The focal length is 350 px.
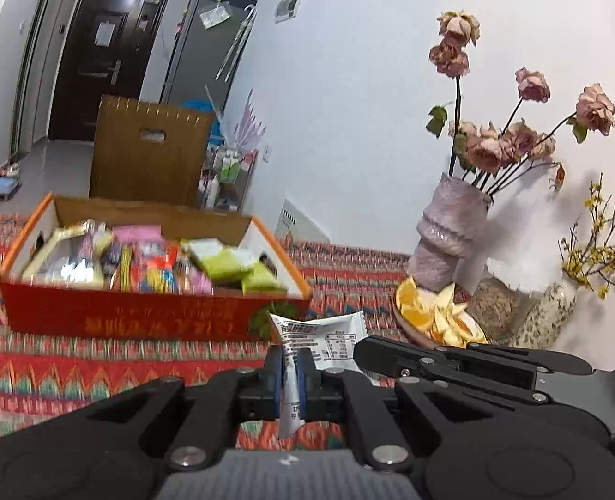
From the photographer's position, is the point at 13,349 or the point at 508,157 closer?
the point at 13,349

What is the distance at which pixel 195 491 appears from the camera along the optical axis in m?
0.045

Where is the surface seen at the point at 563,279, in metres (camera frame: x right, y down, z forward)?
(0.437, 0.042, 0.466)

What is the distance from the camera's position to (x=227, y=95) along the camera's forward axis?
2721 mm

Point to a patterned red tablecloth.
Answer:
(63, 369)

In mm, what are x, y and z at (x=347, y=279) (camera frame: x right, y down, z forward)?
(72, 53, 623)

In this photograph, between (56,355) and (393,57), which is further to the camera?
(393,57)

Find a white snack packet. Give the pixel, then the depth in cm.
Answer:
[321, 332], 18.4 cm

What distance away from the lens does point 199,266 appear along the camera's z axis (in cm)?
41.8

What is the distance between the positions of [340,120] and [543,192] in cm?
88.2

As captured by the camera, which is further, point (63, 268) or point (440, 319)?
point (440, 319)

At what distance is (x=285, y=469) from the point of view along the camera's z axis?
2.10 inches

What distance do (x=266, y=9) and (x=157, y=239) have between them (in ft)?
8.534

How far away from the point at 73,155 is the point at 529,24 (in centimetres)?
402.7

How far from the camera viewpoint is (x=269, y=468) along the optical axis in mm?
53

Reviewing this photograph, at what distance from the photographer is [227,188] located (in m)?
2.018

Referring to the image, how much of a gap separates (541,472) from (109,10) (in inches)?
193.76

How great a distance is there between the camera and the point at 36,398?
0.202 m

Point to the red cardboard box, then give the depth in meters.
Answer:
(155,321), 0.307 meters

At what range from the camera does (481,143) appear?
0.483 metres
